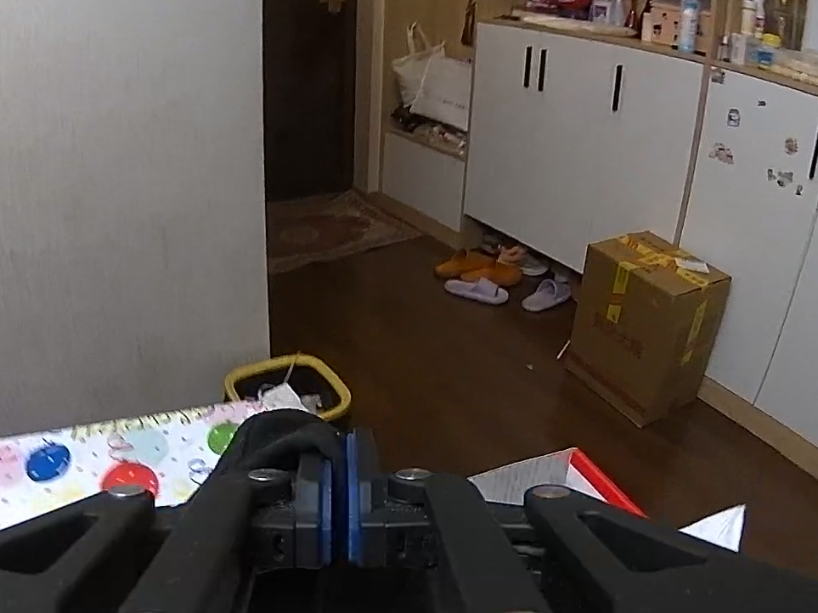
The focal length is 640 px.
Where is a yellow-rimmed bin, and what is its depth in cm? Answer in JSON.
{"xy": [307, 374], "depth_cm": 138.1}
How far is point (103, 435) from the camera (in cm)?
46.7
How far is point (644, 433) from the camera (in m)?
1.572
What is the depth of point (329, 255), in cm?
254.5
